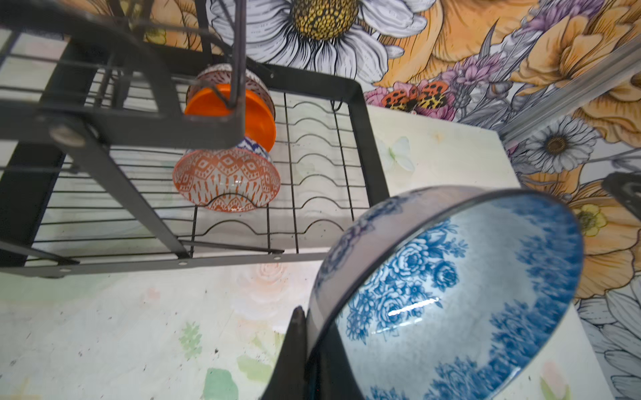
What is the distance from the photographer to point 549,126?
21.34 inches

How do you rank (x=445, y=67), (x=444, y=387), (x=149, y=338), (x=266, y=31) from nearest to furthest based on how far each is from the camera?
(x=444, y=387), (x=149, y=338), (x=266, y=31), (x=445, y=67)

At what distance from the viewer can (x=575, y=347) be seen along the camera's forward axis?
385 mm

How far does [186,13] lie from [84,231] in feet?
1.06

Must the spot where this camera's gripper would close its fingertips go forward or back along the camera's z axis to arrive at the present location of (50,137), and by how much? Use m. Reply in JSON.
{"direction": "back", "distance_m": 0.019}

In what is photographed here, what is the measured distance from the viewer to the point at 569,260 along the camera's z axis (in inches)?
3.52

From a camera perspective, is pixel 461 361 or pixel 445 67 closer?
pixel 461 361

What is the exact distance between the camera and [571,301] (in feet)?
0.30

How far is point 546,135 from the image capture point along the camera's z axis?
54.4 cm

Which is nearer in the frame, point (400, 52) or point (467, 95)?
point (400, 52)

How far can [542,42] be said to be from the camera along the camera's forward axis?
1.340 ft

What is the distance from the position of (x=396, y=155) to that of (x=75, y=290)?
501mm

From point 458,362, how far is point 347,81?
1.278 ft

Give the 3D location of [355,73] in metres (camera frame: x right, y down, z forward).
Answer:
(0.086, -0.223, 0.450)

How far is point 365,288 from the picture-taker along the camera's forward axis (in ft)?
0.41

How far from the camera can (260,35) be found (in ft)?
1.25

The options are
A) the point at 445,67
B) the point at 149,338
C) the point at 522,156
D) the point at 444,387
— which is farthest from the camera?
the point at 522,156

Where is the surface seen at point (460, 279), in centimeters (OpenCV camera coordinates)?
(8.3, 4.5, 12.5)

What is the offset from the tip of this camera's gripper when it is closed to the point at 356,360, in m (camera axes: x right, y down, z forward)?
(0.024, 0.030, 0.021)

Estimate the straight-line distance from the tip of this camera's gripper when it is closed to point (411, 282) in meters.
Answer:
0.07

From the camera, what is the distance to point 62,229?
25.8cm

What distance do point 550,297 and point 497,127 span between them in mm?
672

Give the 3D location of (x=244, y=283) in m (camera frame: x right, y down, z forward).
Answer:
(-0.086, 0.109, 0.287)

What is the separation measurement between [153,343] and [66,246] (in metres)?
0.14

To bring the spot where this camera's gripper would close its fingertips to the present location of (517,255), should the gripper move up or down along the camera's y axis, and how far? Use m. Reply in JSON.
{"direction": "up", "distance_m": 0.024}

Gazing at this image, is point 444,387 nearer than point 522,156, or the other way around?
point 444,387
